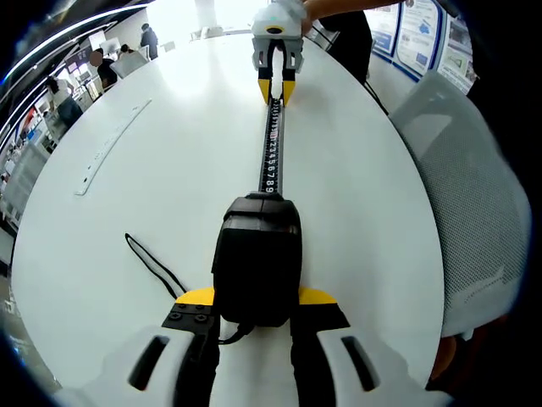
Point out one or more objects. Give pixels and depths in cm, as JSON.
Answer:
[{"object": "tape measure", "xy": [257, 250], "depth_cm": 7.9}, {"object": "white bench", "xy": [153, 170], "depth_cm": 20.9}]

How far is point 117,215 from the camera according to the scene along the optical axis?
17.6cm

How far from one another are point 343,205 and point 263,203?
0.124m

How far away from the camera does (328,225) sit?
0.560 feet

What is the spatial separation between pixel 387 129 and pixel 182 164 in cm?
36.6

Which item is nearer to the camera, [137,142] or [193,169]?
[193,169]

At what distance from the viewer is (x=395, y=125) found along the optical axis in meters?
0.289

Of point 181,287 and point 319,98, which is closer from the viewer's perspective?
point 181,287

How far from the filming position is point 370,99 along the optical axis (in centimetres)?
32.7

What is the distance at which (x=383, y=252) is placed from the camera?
15.5cm

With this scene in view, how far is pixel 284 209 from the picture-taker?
0.295ft

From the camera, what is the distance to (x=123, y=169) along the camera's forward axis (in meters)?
0.215

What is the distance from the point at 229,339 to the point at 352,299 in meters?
0.114

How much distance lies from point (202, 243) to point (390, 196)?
0.230m

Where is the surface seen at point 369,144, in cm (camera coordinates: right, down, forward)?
(17.0, -9.7, 23.5)

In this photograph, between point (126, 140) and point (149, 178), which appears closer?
point (149, 178)

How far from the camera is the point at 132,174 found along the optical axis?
0.684 feet

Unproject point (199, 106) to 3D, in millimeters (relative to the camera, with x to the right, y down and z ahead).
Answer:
(-119, -189, 288)
